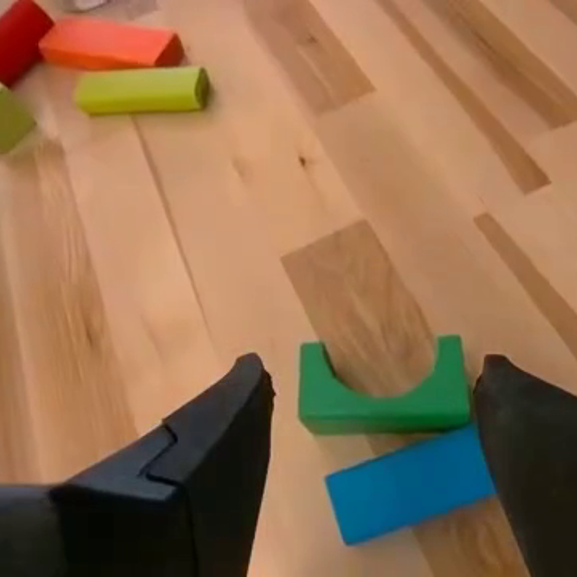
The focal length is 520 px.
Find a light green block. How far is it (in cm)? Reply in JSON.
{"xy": [149, 88], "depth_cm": 29.7}
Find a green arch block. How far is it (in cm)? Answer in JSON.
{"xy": [338, 411], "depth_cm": 18.3}
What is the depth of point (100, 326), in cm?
24.7
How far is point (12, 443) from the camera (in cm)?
22.6
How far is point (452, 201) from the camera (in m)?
0.251
